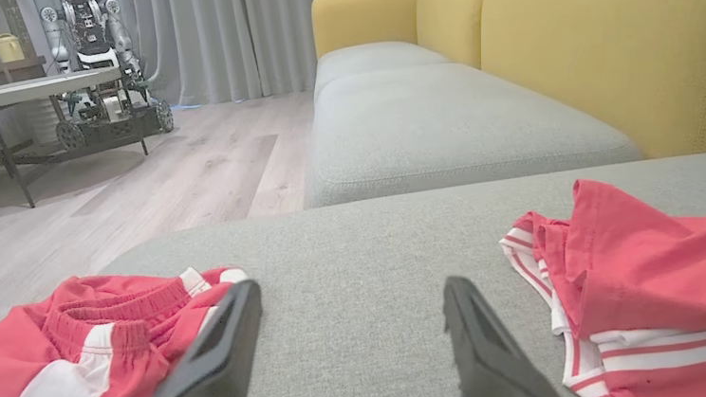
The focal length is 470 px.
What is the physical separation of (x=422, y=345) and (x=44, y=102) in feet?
10.603

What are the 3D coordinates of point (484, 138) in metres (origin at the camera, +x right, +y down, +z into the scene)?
(0.220, -0.101, 0.796)

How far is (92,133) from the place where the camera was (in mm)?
2595

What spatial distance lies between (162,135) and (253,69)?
1107 millimetres

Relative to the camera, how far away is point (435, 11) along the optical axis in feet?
7.245

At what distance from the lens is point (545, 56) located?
1.129 meters

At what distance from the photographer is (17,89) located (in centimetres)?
182.8

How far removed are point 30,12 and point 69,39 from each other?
0.692m

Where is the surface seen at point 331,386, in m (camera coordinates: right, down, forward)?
(-0.014, 0.116, 0.282)

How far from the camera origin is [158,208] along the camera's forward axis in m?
1.682

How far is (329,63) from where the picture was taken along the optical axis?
7.482 ft

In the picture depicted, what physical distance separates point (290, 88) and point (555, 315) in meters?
3.621

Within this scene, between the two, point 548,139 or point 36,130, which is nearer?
point 548,139

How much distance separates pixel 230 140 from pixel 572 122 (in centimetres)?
195.2

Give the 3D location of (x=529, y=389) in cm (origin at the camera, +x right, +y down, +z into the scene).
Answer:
(2.7, 2.9, 7.0)

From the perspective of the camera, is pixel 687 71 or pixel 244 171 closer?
pixel 687 71

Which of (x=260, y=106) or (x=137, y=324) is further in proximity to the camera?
(x=260, y=106)

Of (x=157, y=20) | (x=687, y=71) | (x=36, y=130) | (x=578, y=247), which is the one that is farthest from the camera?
(x=157, y=20)

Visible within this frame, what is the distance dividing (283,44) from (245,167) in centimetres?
190.6

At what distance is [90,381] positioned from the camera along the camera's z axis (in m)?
0.253

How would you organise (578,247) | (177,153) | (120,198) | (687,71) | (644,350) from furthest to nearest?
1. (177,153)
2. (120,198)
3. (687,71)
4. (578,247)
5. (644,350)

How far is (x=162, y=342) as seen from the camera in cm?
30.7

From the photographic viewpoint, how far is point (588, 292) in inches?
9.84
